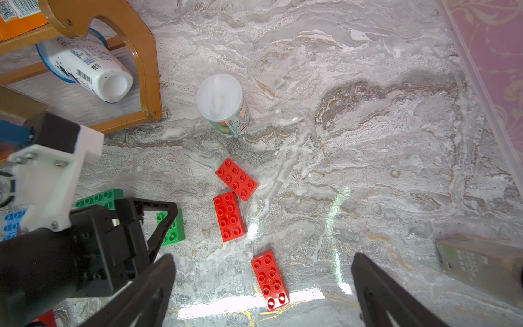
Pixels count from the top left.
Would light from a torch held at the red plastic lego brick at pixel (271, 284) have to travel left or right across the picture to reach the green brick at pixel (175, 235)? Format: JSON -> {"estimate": "left"}
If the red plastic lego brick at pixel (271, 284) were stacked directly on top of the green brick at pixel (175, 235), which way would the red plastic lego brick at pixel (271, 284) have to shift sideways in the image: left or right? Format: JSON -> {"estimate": "left"}
